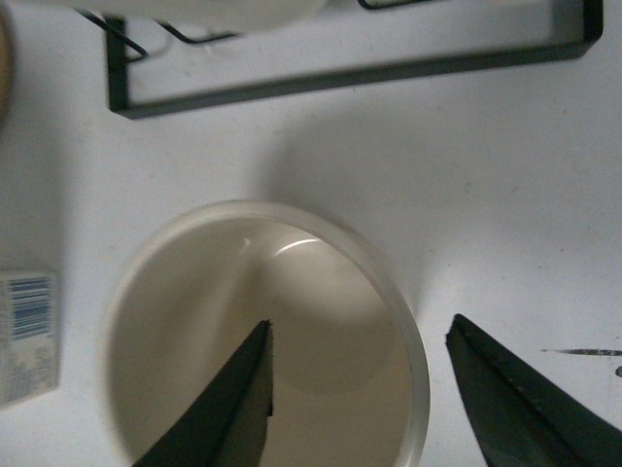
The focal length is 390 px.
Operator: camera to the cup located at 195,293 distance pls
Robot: ~0.152 m
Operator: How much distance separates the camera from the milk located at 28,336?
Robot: ~0.210 m
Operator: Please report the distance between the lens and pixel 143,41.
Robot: ~0.215 m
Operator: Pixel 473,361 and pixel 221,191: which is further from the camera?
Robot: Pixel 221,191
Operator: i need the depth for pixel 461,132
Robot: ~0.173 m
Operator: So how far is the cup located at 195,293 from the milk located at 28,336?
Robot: ~0.129 m
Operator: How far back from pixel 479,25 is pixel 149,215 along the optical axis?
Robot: ~0.044 m
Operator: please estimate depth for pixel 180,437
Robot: ~0.064 m
